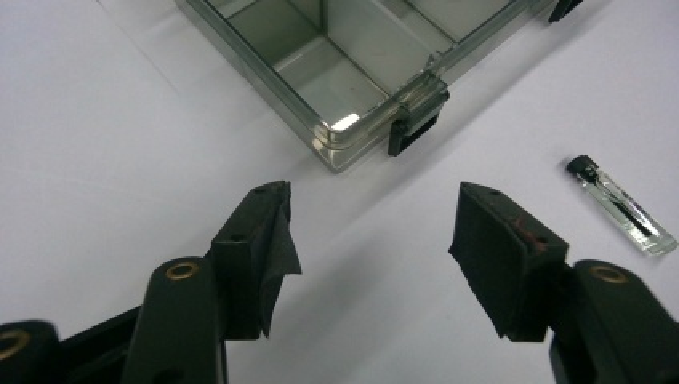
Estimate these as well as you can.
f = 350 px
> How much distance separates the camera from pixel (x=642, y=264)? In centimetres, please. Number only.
14.7
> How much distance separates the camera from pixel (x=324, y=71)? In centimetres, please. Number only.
16.9
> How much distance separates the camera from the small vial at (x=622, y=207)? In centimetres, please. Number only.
15.2
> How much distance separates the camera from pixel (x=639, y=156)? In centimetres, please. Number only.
16.3
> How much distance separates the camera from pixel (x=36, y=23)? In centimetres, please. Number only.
17.2
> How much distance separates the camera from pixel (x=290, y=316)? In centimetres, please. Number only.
13.5
